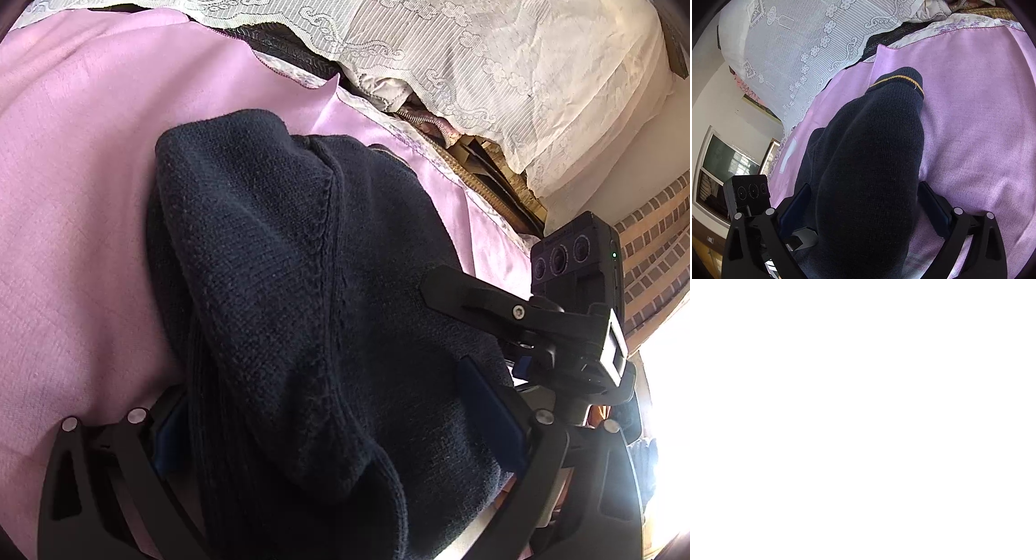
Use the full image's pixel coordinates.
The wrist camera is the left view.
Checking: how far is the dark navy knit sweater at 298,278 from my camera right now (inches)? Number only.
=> 3.3
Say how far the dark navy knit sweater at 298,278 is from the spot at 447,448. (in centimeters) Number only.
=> 7.8
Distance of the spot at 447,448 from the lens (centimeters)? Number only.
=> 8.0
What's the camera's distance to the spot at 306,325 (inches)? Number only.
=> 3.1
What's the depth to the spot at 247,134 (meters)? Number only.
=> 0.092
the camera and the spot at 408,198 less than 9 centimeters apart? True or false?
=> false
